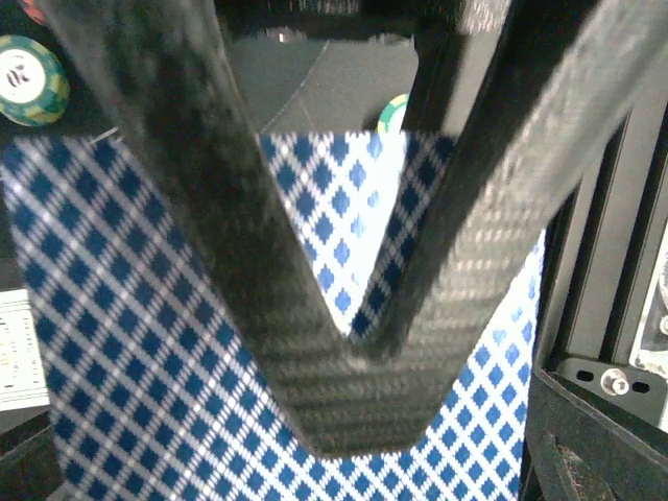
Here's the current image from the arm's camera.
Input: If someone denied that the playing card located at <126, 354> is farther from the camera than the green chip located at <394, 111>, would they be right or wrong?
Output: right
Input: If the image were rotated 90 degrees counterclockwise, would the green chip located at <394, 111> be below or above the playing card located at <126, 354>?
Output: above
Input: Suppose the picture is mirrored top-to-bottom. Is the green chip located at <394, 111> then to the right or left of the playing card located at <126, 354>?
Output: right
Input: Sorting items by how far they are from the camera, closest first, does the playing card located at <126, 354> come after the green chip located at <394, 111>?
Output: no
